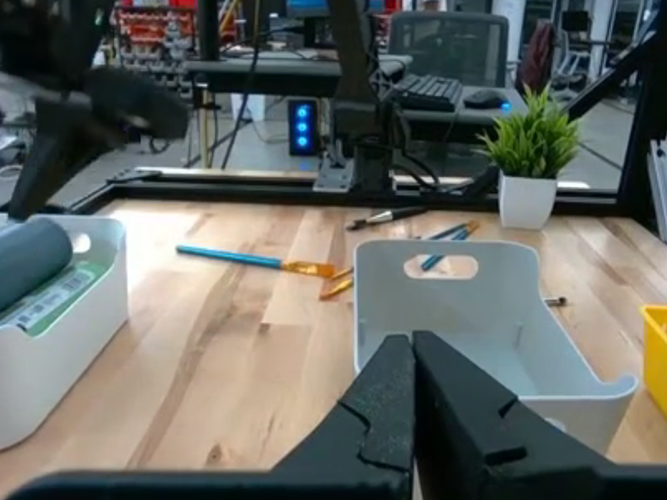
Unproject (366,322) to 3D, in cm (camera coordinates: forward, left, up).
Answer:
(41.7, -2.6, -5.6)

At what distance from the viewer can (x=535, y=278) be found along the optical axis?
1.264 feet

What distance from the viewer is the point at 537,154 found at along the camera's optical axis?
2.072ft

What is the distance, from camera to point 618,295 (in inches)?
20.03

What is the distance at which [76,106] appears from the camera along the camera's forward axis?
1.040 feet

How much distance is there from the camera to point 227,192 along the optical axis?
0.748m

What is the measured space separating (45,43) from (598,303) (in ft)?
1.581

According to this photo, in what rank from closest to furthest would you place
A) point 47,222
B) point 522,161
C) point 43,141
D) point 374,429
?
point 374,429 < point 43,141 < point 47,222 < point 522,161

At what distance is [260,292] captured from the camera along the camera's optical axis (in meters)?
0.510

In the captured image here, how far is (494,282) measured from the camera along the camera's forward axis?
15.84 inches

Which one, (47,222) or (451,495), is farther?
(47,222)

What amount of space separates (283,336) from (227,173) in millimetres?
437

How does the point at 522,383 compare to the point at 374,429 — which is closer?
the point at 374,429

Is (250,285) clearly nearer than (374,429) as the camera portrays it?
No

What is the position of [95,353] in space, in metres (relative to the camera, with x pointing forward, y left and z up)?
(0.406, 0.178, -0.078)

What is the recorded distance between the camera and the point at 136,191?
2.477ft

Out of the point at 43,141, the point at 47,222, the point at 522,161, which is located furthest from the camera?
the point at 522,161

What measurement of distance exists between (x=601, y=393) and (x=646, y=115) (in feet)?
1.714

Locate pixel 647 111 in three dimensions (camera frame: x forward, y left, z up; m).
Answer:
(0.664, -0.401, 0.176)

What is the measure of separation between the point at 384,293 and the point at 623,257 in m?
0.344

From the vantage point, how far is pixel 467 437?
6.4cm

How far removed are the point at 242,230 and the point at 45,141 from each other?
0.339 m

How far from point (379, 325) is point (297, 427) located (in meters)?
0.110
